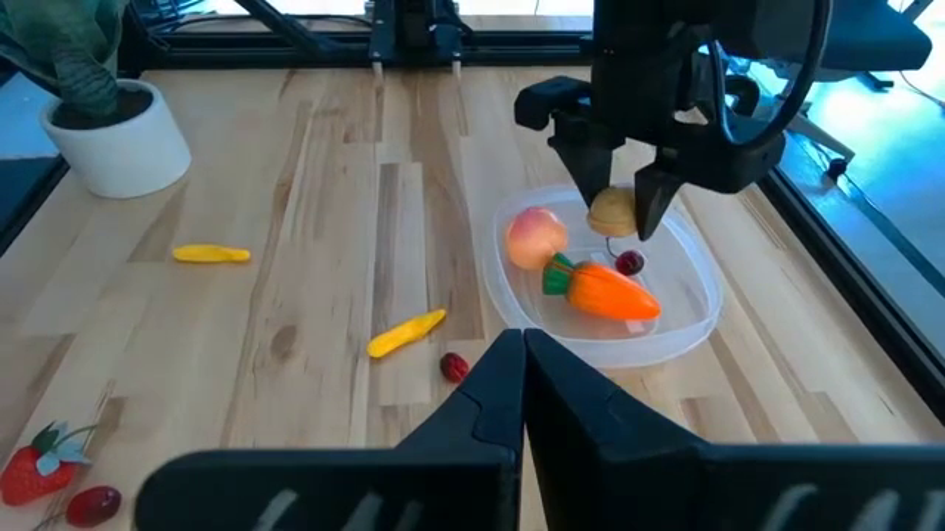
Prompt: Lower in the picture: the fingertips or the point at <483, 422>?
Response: the point at <483, 422>

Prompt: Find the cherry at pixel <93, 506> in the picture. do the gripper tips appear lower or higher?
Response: higher

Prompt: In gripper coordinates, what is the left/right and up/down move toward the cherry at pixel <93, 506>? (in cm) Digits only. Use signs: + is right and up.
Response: -22.8, -16.3

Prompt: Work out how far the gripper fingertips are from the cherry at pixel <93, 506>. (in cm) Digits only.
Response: 30.0

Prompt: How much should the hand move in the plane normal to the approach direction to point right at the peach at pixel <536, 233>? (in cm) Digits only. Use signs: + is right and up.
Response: 3.6, -5.8

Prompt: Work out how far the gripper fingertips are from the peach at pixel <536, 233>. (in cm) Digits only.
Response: 29.8

